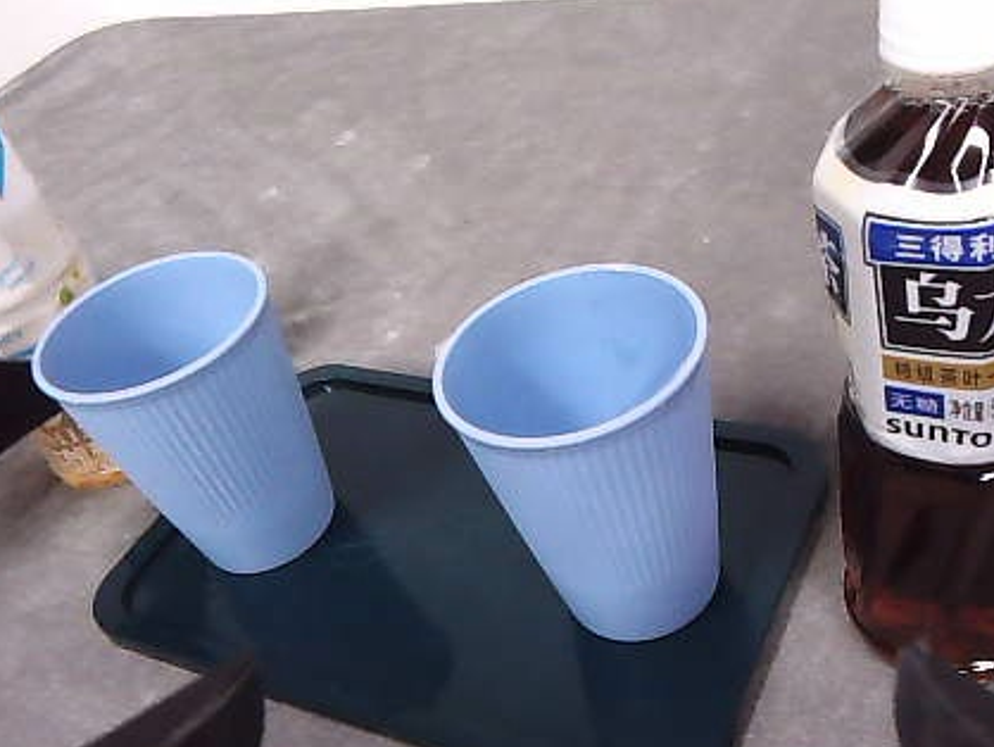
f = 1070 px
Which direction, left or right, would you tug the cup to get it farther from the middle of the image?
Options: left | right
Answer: left
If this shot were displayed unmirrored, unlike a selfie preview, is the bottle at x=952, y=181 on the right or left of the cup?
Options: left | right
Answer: right
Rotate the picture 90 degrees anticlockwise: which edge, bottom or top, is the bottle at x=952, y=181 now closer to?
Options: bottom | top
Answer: top
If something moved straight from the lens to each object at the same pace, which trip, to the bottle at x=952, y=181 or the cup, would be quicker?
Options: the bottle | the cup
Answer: the bottle
